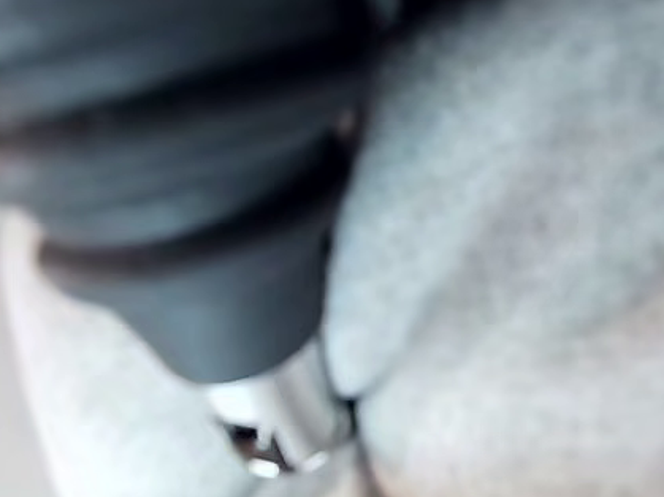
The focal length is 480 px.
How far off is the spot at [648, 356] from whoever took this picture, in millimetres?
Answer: 61 mm
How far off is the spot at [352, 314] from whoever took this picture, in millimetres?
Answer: 81 mm
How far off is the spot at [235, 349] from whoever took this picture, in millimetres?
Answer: 70 mm
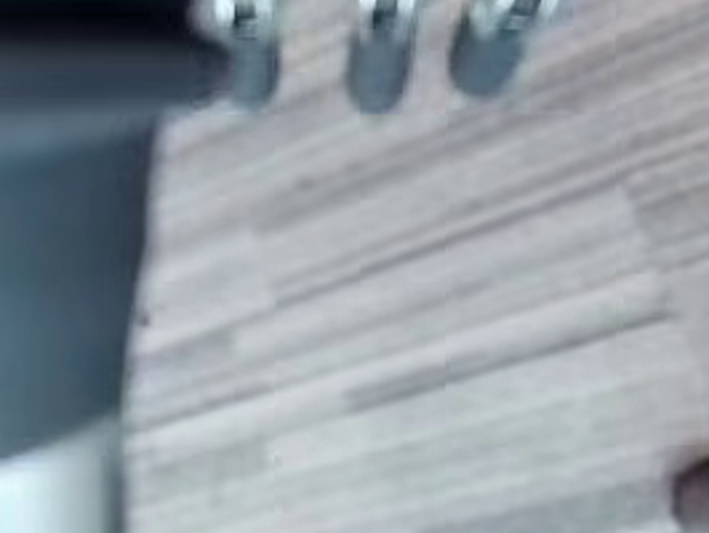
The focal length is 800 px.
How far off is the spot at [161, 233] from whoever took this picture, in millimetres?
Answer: 665 mm
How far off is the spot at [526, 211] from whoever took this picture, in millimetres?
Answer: 574 mm
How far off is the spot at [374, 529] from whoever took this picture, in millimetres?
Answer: 580 mm
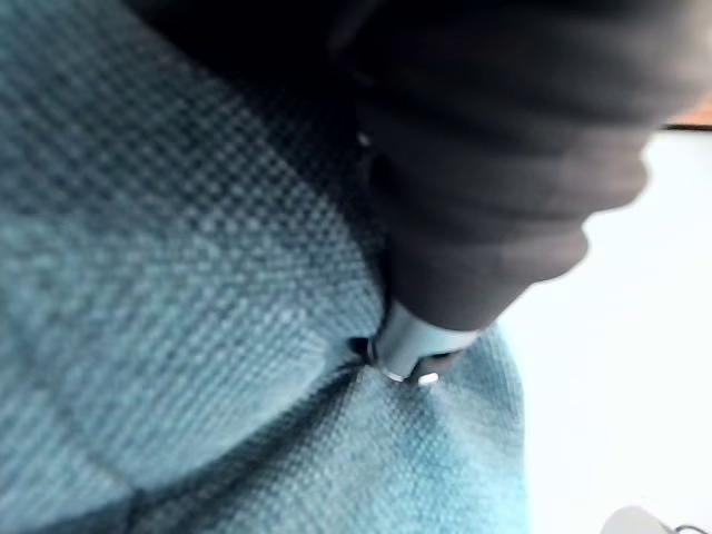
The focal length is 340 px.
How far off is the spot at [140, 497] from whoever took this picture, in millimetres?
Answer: 63 mm
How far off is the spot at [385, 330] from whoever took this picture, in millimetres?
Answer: 81 mm
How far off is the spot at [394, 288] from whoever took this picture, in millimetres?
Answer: 75 mm
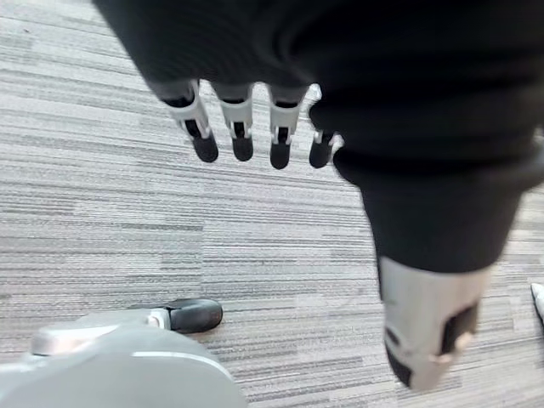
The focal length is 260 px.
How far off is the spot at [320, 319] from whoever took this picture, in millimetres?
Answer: 598 mm
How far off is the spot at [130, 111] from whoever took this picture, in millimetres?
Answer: 585 mm
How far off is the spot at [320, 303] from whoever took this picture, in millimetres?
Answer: 605 mm
